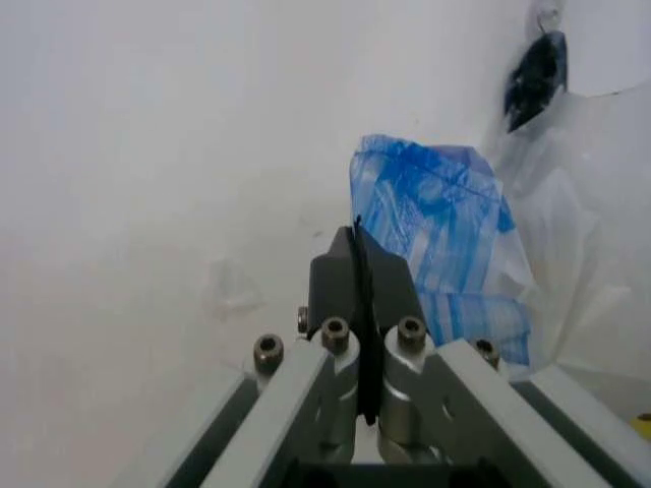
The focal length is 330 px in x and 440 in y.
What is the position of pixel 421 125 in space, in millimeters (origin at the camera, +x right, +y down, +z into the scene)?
(113, -105, 380)

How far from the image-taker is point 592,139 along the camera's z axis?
0.42 meters

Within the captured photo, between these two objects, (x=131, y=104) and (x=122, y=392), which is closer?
(x=131, y=104)

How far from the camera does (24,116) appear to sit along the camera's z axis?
1.039 ft

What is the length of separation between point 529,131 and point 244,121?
1.064 ft

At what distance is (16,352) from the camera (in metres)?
0.41

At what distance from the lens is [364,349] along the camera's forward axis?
0.313 feet

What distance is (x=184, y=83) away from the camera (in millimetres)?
328

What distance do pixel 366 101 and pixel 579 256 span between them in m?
0.34

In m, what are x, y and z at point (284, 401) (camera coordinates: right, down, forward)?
(-0.008, 0.023, 0.066)

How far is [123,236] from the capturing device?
1.227ft

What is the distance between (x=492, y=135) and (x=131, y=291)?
457 millimetres

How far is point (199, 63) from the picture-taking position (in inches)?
12.73

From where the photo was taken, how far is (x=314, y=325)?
0.09 metres

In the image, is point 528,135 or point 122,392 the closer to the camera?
point 528,135

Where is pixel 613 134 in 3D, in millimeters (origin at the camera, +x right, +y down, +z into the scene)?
(370, -108, 420)

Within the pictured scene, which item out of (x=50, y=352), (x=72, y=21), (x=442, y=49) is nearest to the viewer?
(x=72, y=21)

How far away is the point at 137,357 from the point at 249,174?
0.800 feet

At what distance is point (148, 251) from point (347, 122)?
0.839ft

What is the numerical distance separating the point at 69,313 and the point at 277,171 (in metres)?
0.28

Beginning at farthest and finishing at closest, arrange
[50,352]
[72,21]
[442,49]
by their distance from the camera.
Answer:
[50,352], [442,49], [72,21]

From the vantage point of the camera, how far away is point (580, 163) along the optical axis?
0.43 meters

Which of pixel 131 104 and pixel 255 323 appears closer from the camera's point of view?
pixel 131 104
